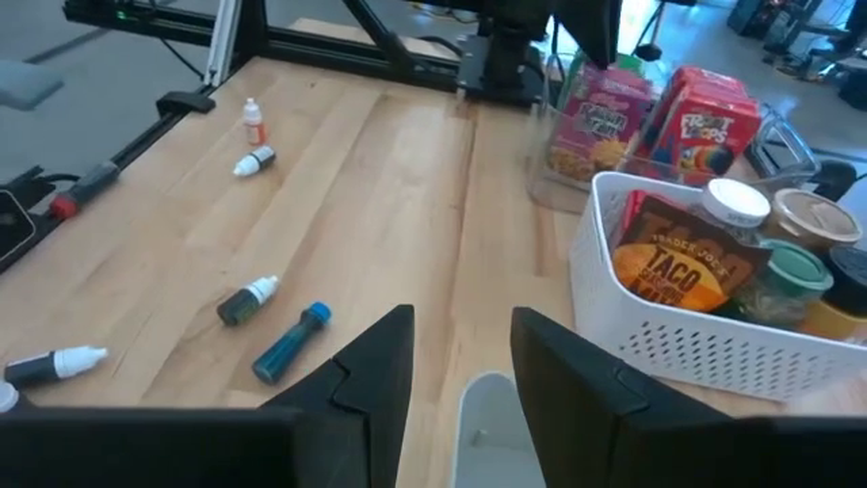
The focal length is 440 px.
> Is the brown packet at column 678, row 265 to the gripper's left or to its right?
right
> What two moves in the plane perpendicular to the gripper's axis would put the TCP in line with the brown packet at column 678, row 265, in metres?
0.158 to the right / 0.061 down
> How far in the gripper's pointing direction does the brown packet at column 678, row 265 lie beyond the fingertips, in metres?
0.179
